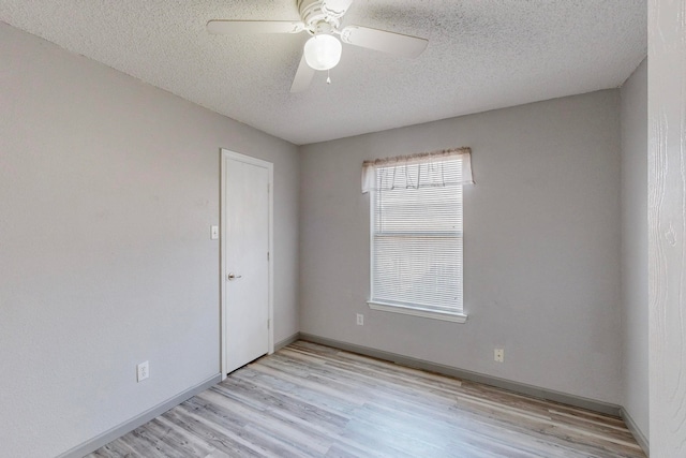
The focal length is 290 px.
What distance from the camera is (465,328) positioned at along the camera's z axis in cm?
268

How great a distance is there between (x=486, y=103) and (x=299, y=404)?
2911 mm

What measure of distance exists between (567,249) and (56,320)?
3516mm

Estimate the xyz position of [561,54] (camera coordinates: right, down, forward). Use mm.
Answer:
(1335, -1069, 1783)

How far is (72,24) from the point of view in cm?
154

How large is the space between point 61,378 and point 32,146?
134 centimetres

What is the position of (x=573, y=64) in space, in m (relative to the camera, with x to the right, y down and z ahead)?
(1.50, -1.06, 1.89)

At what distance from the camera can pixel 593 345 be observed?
87.2 inches

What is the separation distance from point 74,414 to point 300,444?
1.38 meters

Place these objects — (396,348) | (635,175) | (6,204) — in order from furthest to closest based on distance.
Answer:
(396,348)
(635,175)
(6,204)

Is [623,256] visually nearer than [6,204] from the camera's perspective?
No

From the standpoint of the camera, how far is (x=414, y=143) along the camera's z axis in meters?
2.96

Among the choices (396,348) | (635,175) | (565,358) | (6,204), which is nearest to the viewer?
(6,204)

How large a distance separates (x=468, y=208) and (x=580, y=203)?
80 cm

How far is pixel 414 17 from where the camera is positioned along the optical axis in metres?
1.52

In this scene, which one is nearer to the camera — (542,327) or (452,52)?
(452,52)

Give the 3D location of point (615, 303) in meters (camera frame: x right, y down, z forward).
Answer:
(2.02, 0.55, 2.16)

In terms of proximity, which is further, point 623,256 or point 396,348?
point 396,348

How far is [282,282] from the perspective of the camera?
3455 mm

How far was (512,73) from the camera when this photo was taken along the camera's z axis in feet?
6.57

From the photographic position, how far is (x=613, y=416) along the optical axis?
215 cm

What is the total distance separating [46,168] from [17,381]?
116 centimetres

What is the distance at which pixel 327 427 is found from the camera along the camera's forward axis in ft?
6.79
